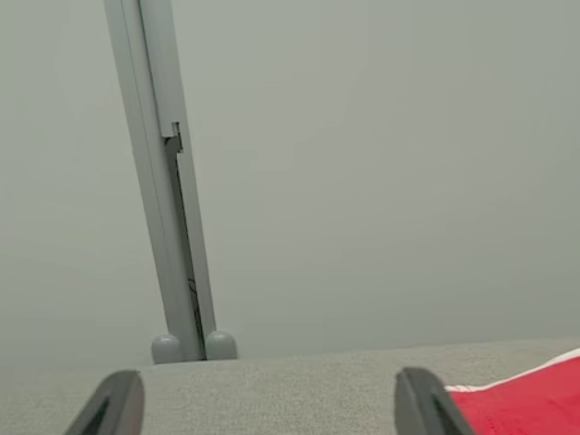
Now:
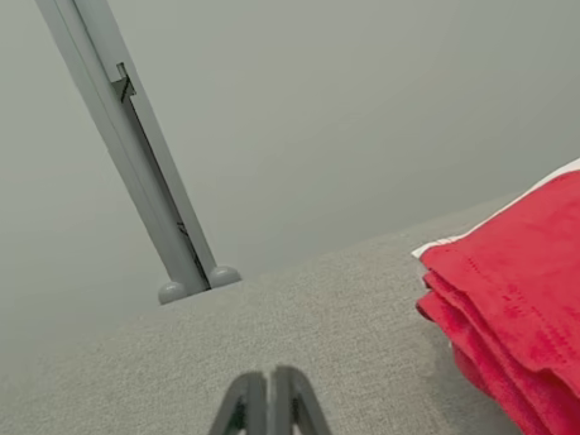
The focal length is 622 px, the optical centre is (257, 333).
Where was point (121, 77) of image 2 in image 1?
[173, 135]
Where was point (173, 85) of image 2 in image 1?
[219, 153]
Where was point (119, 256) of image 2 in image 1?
[123, 297]
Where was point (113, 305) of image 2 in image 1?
[104, 342]
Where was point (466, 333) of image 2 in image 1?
out of view
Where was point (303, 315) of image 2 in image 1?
[305, 416]
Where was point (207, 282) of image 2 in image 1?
[203, 343]
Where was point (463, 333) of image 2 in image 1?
out of view
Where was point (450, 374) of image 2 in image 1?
out of view
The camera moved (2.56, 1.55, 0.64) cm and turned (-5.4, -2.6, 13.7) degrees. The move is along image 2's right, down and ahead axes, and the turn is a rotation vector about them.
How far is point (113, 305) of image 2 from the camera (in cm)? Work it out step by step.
Match in image 1: (104, 342)
Lens distortion: small
With the camera's turn undone = (104, 342) rotated by (5.4, 2.6, -13.7) degrees = (133, 316)
Shift in x = 133 - 113 = 20 px
Pixels from centre = 133 - 257 = -124 px
Depth = (focal length · move right - pixels from centre · move ahead) / shift = (622 · 2.56 - (-124) · 0.64) / 20 = (1592.32 - (-79.36)) / 20 = 1671.68 / 20 = 83.6 cm
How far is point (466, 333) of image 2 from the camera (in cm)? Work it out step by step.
Match in image 1: out of view, so can't triangulate
Depth ≈ 21.6 cm
